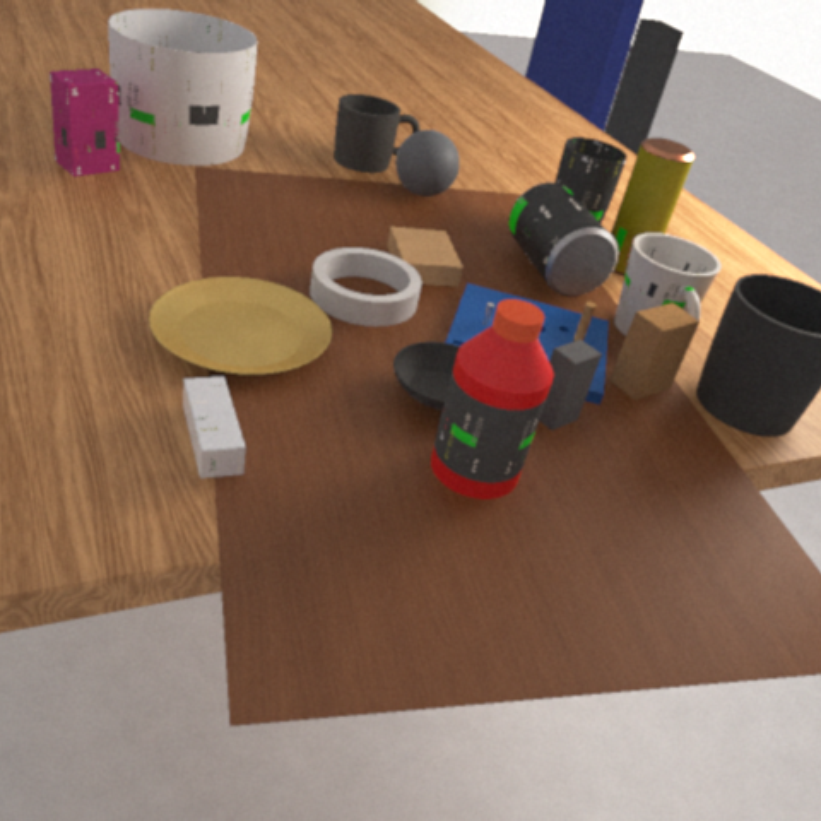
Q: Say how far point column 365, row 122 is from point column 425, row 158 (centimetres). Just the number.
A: 9.2
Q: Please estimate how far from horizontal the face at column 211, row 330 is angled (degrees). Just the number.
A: 0
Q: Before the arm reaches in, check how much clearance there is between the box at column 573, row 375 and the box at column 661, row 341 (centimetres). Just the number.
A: 6.9
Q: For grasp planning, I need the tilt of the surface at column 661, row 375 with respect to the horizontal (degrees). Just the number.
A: 90
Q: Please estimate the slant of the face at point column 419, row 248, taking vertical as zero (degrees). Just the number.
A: 90
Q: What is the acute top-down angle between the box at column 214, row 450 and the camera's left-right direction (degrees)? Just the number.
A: 70
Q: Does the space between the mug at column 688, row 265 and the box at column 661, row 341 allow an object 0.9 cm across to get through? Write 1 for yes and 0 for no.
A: 1
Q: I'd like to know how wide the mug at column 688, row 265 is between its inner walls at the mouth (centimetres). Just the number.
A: 7.3
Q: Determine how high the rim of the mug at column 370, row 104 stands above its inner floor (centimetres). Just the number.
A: 6.5
